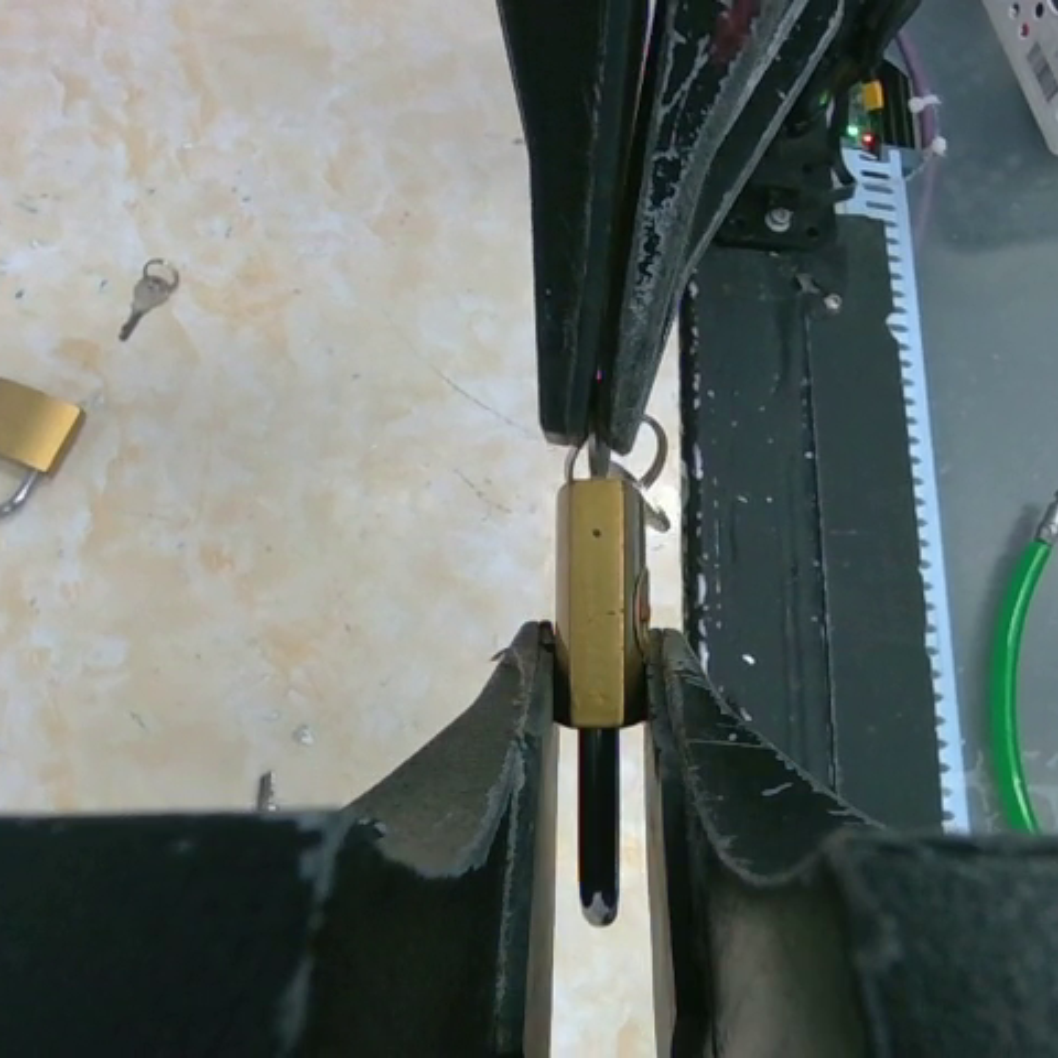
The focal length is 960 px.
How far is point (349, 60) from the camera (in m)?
0.489
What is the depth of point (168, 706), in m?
0.387
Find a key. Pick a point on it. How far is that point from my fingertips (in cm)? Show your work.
Where the fingertips would meet: pixel (603, 653), depth ≈ 14.9 cm
Key: pixel (157, 285), depth ≈ 43.4 cm
Forward = object depth - fingertip depth = 43.4 - 14.9 = 28.5 cm
Right of the fingertips ≈ -20.5 cm
Down from the fingertips ≈ -13.1 cm
Distance = √(forward² + right² + down²) = √(28.5² + (-20.5)² + (-13.1)²) = 37.5 cm
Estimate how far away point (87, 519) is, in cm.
40.0
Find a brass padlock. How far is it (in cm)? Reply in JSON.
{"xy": [27, 424], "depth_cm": 39.3}
